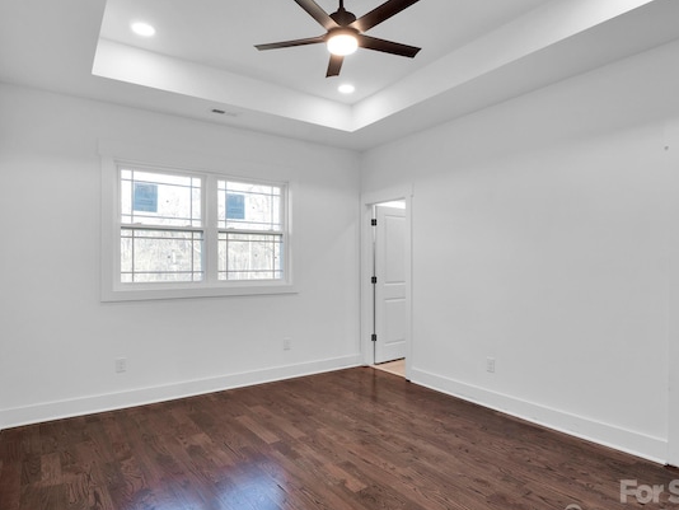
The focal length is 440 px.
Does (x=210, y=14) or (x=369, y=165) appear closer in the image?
(x=210, y=14)

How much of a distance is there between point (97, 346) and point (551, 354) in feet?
12.7

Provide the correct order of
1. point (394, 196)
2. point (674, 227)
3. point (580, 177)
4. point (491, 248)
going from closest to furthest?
point (674, 227) < point (580, 177) < point (491, 248) < point (394, 196)

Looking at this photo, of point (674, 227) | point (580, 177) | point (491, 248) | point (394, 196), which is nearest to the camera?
point (674, 227)

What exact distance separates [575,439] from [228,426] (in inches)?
105

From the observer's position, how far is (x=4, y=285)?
351cm

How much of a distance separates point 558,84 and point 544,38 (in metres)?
0.65

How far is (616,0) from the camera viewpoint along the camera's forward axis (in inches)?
101

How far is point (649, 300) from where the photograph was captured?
2937 millimetres

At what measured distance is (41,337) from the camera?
12.0ft

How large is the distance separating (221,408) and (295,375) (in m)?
1.19

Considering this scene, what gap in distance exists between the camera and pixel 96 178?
12.8 feet

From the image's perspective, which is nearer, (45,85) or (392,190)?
(45,85)

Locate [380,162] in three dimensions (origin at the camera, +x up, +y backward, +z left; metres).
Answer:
(1.14, -5.32, -0.51)

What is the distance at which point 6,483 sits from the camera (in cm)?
264

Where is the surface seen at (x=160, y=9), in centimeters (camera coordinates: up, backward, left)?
(170, -301, 124)

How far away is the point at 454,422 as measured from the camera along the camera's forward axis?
3.60 meters

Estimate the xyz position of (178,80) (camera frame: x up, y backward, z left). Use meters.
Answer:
(1.50, -3.74, 1.38)

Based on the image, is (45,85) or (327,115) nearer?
(45,85)

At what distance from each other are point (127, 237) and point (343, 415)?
8.47 ft

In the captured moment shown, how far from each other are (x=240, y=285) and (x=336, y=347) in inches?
58.5

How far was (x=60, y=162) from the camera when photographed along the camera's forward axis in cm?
375

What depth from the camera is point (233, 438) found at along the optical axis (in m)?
3.32
